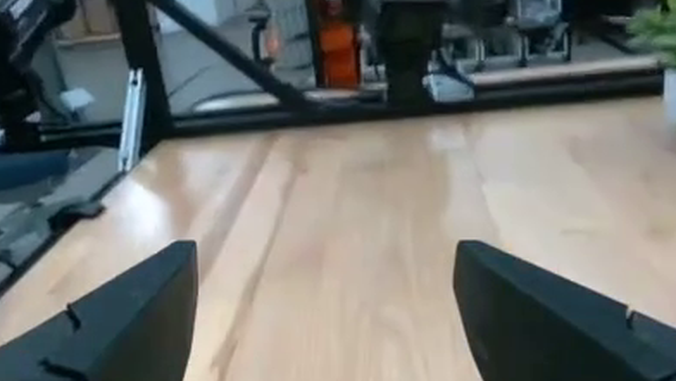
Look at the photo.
What's the range from the camera to pixel (519, 273)? 3.6 inches
Checking: how far is pixel (423, 243) from pixel (519, 273)? 14.9 inches
Which sits further from the lens, pixel (525, 137) or pixel (544, 57)? Pixel (544, 57)
